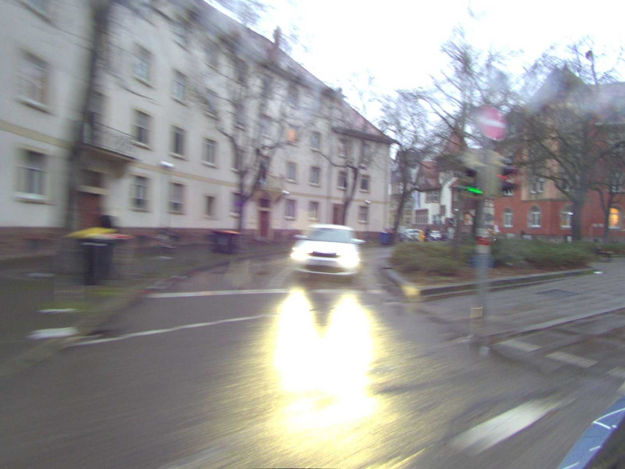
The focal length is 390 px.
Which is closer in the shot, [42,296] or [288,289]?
[42,296]

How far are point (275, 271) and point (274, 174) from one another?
1741 cm

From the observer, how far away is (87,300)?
6.93 m

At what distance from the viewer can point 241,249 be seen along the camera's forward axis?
20.7 meters

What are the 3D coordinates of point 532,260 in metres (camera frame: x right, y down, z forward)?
(8.76, 1.01, 15.95)

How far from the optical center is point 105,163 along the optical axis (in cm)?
1621

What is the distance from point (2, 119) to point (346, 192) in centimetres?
2407

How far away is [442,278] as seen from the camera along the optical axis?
10.9m

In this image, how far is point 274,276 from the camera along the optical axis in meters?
11.3

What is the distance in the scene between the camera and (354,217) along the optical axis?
1502 inches

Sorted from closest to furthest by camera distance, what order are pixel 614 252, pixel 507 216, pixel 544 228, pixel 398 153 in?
1. pixel 614 252
2. pixel 398 153
3. pixel 544 228
4. pixel 507 216

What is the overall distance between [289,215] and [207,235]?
9.47m

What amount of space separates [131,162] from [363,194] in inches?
1012

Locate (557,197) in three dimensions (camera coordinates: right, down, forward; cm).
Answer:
(2776, -404, 4535)

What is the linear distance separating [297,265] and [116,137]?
36.6ft

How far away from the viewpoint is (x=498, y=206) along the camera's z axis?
54446 mm

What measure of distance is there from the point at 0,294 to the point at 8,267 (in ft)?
12.7

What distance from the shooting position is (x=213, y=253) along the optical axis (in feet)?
57.5

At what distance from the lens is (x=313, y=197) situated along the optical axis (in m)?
34.3

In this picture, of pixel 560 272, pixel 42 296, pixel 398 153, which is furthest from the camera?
pixel 398 153

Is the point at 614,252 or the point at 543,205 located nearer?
the point at 614,252

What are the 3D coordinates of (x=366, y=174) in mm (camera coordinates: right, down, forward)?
(5352, -5820, 38994)

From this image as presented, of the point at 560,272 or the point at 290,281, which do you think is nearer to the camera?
the point at 290,281
